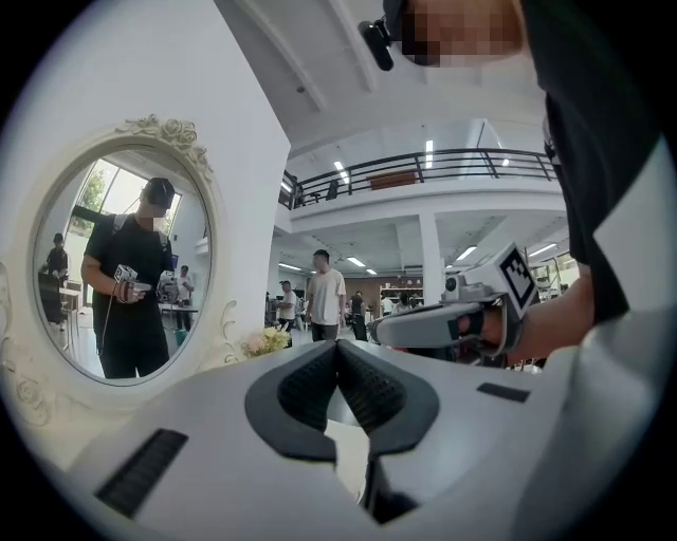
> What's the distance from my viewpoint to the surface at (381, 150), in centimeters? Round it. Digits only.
365
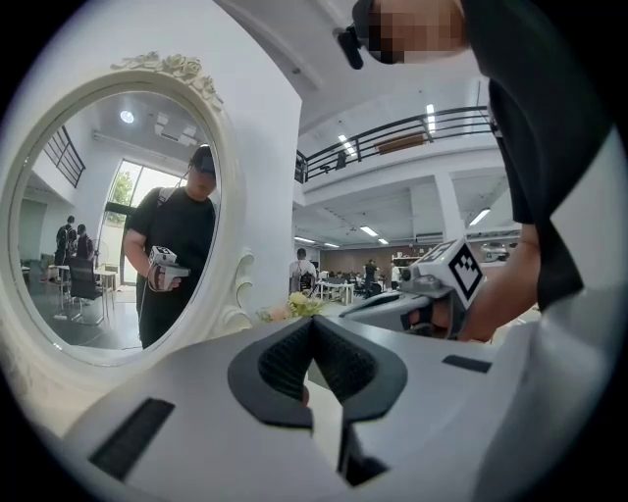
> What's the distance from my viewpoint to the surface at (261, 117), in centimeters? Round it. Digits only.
38
